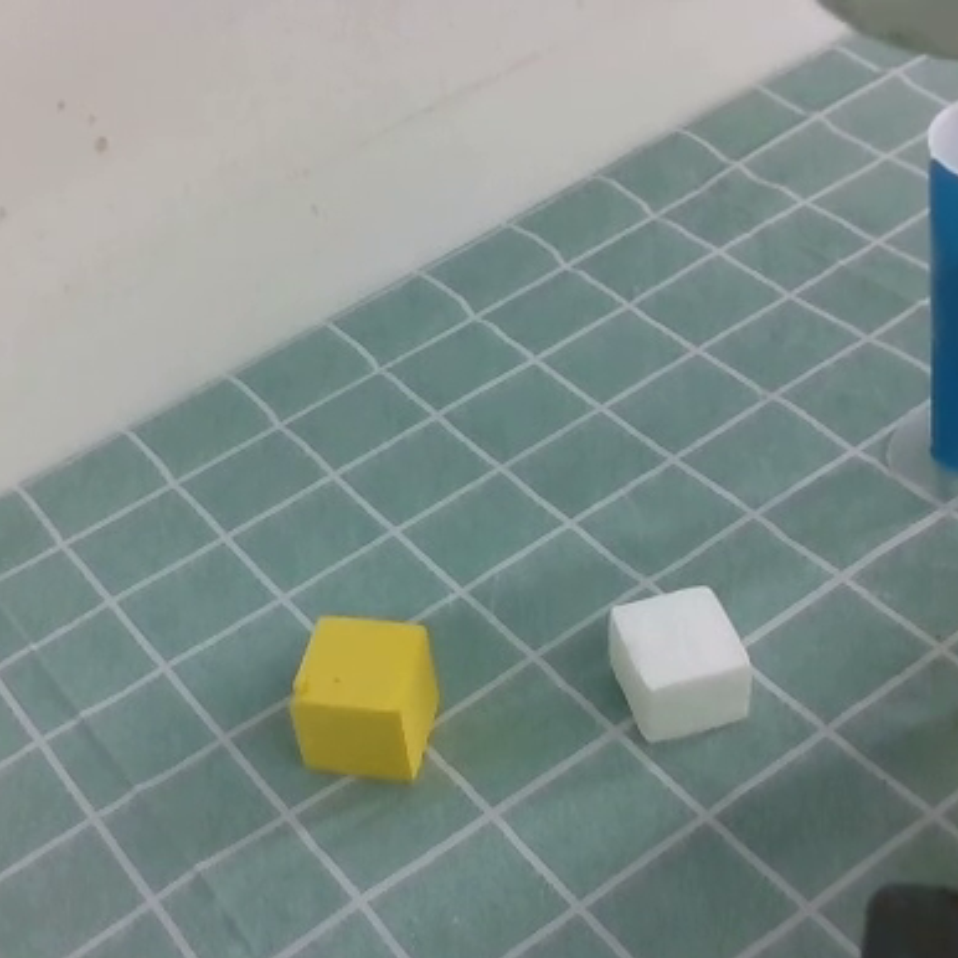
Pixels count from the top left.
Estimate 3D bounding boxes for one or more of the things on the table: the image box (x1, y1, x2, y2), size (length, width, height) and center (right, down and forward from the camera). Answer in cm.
- white cube: [611, 588, 752, 742], [3.7, 3.4, 3.2], [6.0, 6.2, 47.0] cm
- yellow cube: [290, 618, 439, 782], [3.8, 3.7, 3.7], [-3.3, 7.2, 46.9] cm

